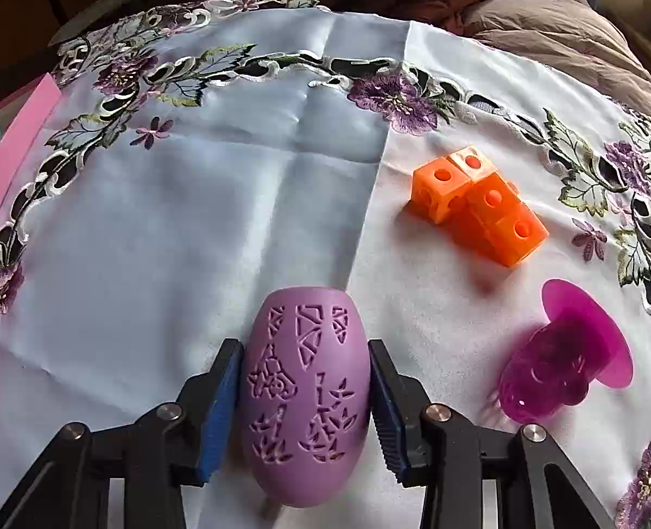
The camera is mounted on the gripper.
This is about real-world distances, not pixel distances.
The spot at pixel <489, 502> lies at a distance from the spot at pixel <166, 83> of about 0.31 m.
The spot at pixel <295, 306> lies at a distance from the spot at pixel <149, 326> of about 0.07 m.
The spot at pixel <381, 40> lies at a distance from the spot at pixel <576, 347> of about 0.25 m.
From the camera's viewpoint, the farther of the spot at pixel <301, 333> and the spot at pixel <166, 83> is the spot at pixel <166, 83>.
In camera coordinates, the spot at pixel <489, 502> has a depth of 0.10 m.
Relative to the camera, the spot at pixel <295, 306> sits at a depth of 0.11 m.
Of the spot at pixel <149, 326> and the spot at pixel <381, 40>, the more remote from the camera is the spot at pixel <381, 40>.
